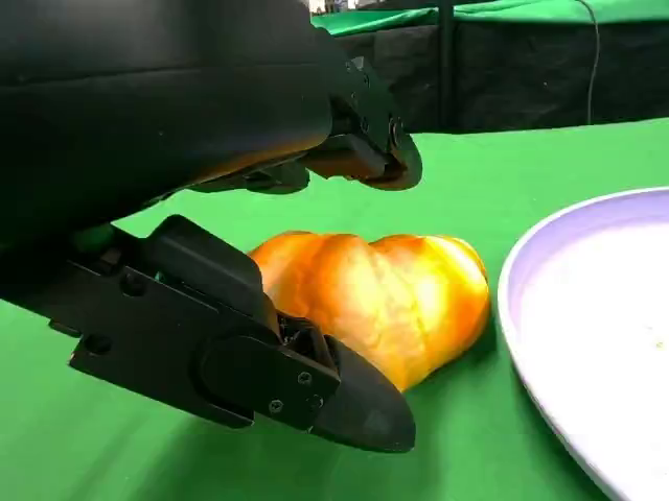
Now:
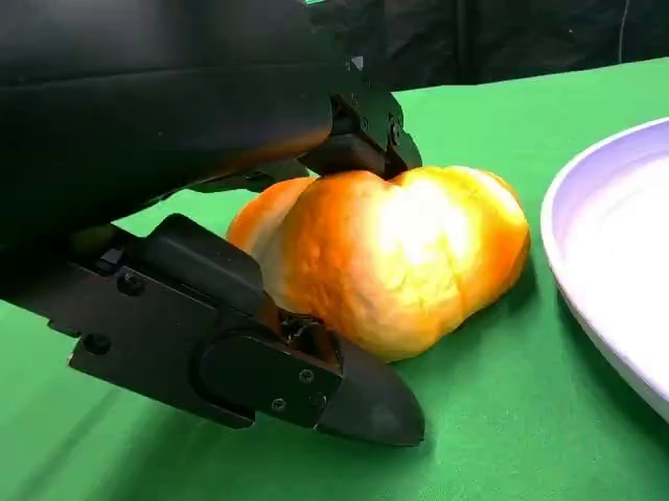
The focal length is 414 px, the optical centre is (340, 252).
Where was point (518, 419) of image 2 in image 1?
[474, 463]
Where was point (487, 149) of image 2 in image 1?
[463, 203]
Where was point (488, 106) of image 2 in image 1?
[466, 158]
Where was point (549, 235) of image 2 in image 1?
[505, 301]
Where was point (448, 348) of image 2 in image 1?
[418, 396]
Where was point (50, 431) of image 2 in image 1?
[52, 462]
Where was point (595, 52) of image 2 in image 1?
[567, 104]
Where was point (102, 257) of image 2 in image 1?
on the gripper
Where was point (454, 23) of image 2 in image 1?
[439, 68]
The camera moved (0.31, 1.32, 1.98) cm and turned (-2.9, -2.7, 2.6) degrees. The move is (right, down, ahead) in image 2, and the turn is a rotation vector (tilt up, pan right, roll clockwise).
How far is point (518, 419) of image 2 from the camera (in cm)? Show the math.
In image 1: (474, 463)
Lens distortion: small
Without the rotation = (474, 463) rotated by (2.9, 2.7, -2.6) degrees = (501, 434)
Parallax in x = 501 − 518 = -17 px
Pixels from centre = 501 − 340 = 161 px
Depth = (focal length × move right − pixels from centre × move ahead) / parallax = (414 × 0.31 − 161 × 1.98) / (-17) = (128.34 − 318.78) / (-17) = -190.44 / (-17) = 11.2 cm
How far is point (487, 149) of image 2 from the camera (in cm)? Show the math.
In image 1: (463, 203)
Lens distortion: small
Without the rotation = (463, 203) rotated by (2.9, 2.7, -2.6) degrees = (483, 175)
Parallax in y = 175 − 149 = 26 px
Pixels from centre = 175 − 252 = -77 px
Depth = (focal length × move down − pixels from centre × move ahead) / parallax = (414 × 1.32 − (-77) × 1.98) / 26 = (546.48 − (-152.46)) / 26 = 698.94 / 26 = 26.9 cm
